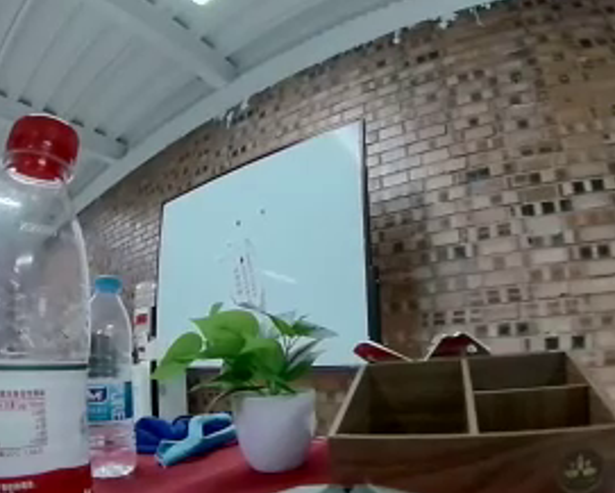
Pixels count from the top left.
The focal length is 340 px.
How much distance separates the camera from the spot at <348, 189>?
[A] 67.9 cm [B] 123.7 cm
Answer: B
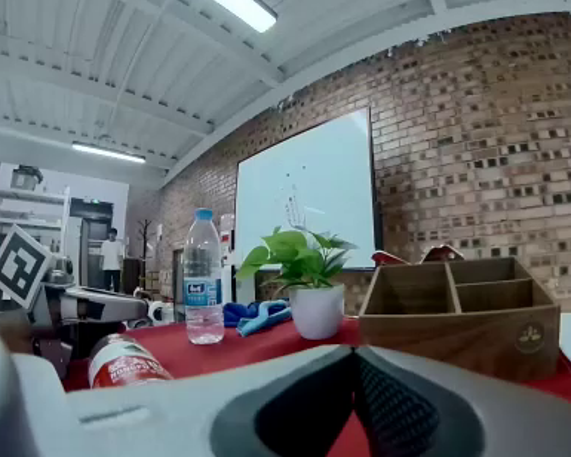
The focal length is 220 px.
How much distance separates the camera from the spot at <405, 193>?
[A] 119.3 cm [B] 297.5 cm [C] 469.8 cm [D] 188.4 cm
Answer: A
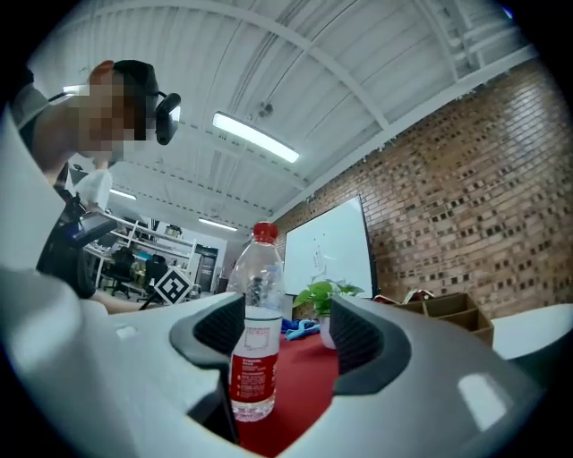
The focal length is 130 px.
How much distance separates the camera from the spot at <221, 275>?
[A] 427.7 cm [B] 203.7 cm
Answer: A
